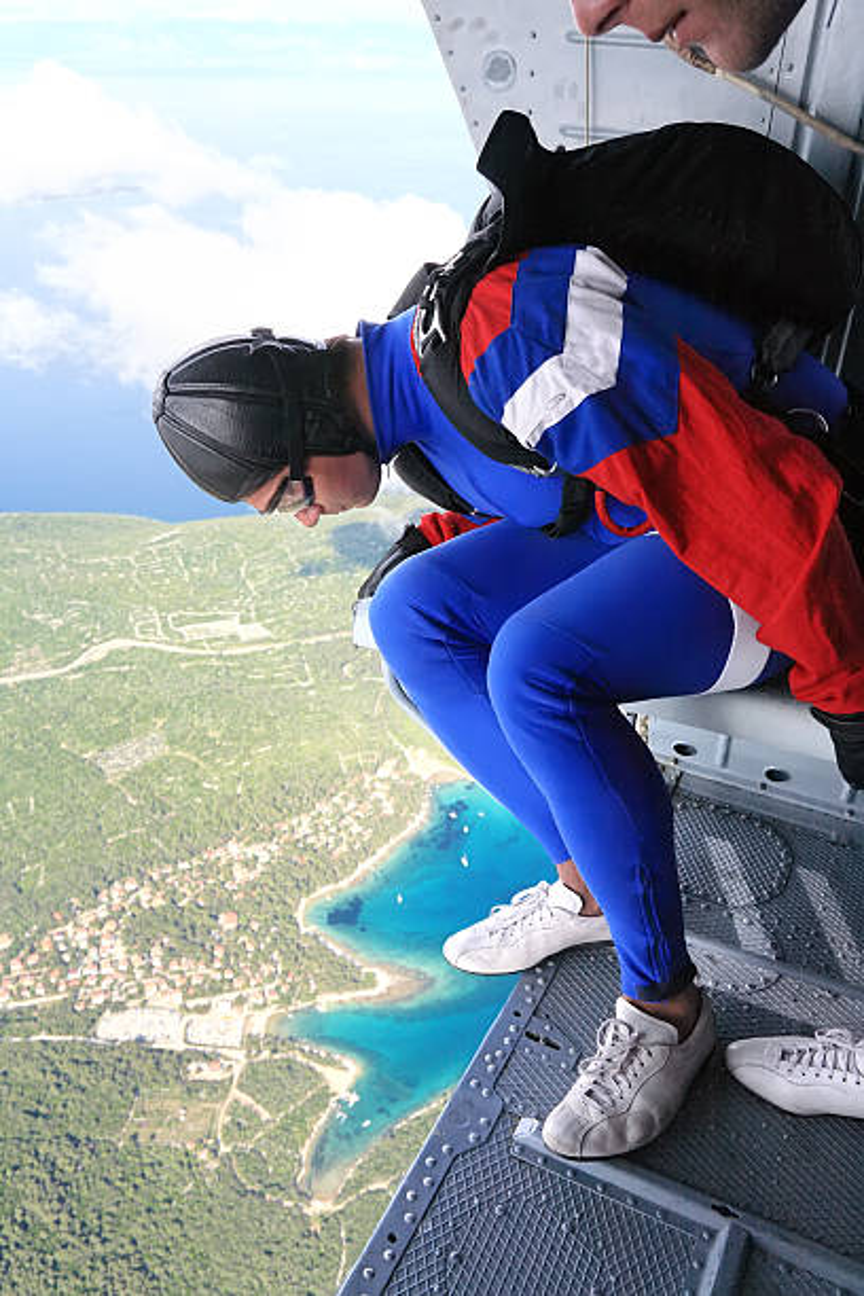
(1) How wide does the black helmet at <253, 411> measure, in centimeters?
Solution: About 17.9 centimeters
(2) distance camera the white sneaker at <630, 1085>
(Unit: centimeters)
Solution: About 167.9 centimeters
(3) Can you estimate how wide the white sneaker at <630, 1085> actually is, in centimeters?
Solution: About 12.6 centimeters
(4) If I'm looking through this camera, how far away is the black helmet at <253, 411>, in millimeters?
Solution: About 1572 millimeters
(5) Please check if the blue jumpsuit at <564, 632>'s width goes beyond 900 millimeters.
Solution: No
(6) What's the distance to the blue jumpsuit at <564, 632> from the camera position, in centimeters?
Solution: About 152.2 centimeters
